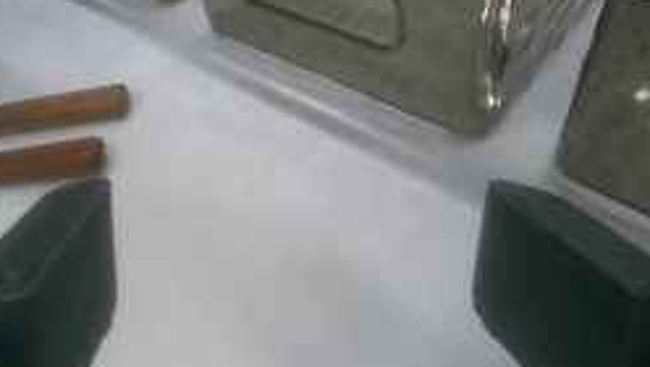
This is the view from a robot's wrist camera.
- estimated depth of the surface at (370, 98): 24.5 cm
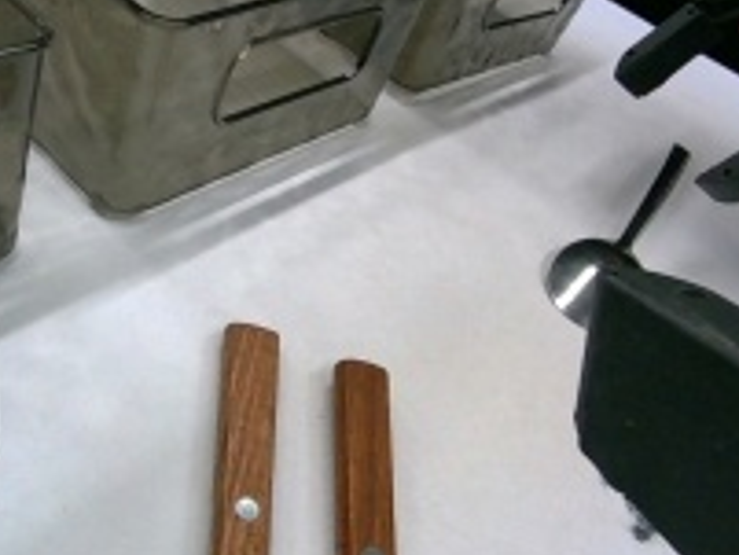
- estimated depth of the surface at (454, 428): 25.3 cm
